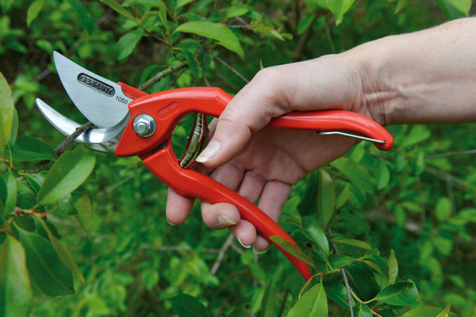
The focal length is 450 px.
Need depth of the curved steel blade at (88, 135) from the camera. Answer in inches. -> Depth: 9.8 inches.
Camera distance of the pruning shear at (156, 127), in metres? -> 0.260 metres, roughly.
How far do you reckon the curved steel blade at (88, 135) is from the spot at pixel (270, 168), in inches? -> They're about 5.1 inches apart.
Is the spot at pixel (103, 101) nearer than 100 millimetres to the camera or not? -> No
